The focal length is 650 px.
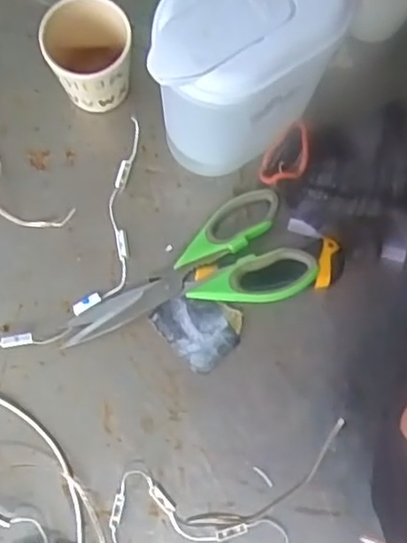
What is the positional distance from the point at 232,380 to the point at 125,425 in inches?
3.89

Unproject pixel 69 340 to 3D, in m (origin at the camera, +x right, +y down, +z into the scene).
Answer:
(-0.115, 0.060, 0.554)

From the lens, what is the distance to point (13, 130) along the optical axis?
58.9 centimetres

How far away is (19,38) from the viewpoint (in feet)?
1.93

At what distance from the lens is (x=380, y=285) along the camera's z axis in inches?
22.37

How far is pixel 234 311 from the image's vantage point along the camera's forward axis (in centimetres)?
55.8

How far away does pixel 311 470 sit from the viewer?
1.801 ft

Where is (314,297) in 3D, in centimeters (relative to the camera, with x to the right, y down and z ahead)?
(9.7, 2.3, 56.7)

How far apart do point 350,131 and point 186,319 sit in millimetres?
222

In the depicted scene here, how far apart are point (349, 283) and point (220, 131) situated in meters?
0.18

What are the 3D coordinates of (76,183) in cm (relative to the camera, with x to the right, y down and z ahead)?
(-11.3, -7.8, 57.8)

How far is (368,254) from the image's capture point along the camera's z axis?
1.863 feet

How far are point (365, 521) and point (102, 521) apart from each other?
22.0 cm

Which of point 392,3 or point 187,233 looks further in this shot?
point 187,233

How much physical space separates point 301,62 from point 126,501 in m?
0.37

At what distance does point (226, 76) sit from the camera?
1.333ft

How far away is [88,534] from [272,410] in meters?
0.18

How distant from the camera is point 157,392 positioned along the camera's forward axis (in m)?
0.56

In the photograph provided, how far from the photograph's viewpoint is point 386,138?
58.1 centimetres
